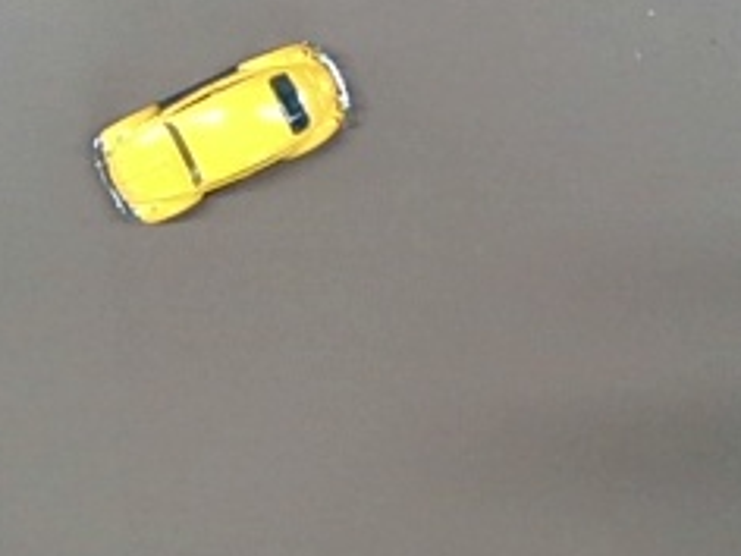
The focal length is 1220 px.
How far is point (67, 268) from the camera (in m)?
0.557
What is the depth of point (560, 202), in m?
0.552
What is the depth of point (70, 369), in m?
0.564
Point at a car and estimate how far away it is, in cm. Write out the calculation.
Position in the image: (277, 105)
Edges: (108, 187), (340, 74)
Apparent size = √((340 - 108)² + (187 - 74)²) = 258 px
Physical size ≈ 11.2 cm
Depth = focal length · physical size / apparent size = 1220 · 11.2 / 258 = 53.0 cm
